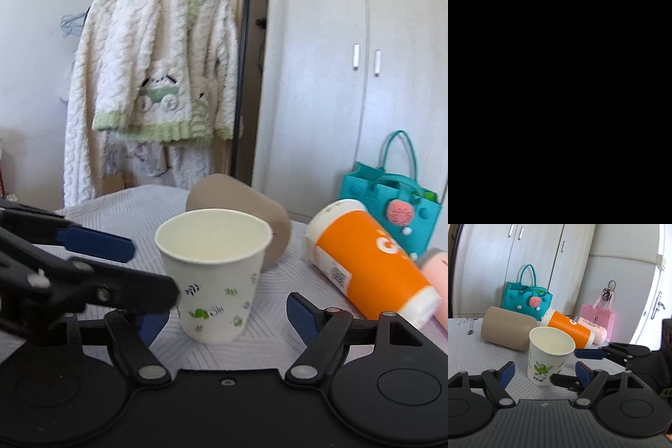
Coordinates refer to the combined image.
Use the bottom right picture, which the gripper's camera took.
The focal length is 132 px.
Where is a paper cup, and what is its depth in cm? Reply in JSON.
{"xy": [547, 360], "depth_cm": 16.6}
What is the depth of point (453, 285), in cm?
64.6
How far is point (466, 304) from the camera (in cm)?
75.2
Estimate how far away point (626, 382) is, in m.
0.07
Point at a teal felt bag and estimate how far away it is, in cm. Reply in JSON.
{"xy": [524, 298], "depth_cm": 72.6}
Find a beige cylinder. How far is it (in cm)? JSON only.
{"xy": [507, 328], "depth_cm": 24.0}
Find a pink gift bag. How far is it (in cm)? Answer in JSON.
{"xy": [600, 317], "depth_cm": 89.8}
